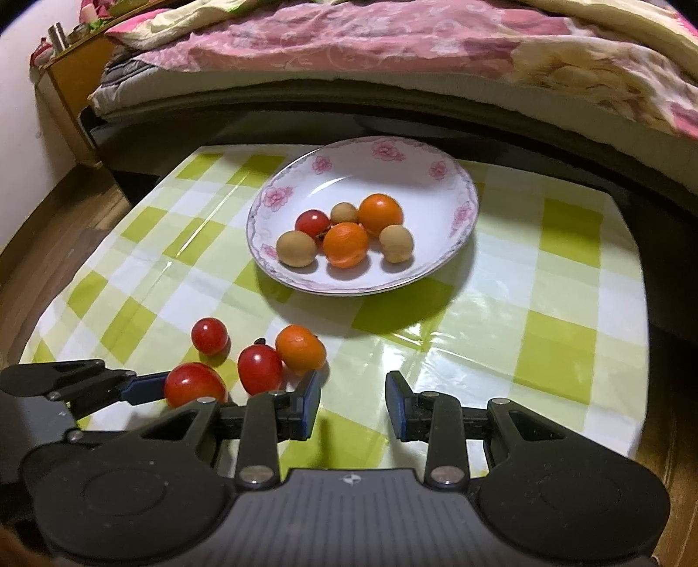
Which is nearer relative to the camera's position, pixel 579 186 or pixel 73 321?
pixel 579 186

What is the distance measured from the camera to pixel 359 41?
0.679 feet

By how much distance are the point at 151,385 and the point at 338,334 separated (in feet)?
0.430

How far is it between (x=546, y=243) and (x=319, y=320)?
18.9 centimetres

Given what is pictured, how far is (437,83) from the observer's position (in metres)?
0.225

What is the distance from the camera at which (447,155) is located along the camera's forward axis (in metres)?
0.250

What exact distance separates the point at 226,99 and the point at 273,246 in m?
0.275

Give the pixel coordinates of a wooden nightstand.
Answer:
(73, 78)

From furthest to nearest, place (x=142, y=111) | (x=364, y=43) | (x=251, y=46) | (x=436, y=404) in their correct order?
1. (x=142, y=111)
2. (x=251, y=46)
3. (x=364, y=43)
4. (x=436, y=404)

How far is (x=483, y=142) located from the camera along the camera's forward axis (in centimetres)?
24.4

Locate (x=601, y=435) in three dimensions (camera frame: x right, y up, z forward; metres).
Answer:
(0.153, -0.081, 0.143)

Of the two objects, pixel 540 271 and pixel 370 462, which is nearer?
pixel 370 462

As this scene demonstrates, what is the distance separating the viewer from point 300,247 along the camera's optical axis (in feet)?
0.749

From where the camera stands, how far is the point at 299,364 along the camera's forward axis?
0.189m

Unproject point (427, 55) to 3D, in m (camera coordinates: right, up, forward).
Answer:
(0.057, 0.188, 0.189)

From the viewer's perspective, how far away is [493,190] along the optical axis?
0.842 ft

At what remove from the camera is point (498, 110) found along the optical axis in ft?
0.728

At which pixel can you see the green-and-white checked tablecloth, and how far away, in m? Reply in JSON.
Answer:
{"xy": [545, 305], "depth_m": 0.199}

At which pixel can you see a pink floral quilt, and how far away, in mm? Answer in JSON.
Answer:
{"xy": [392, 39], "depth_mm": 198}

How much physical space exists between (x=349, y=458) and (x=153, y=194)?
41.5 cm
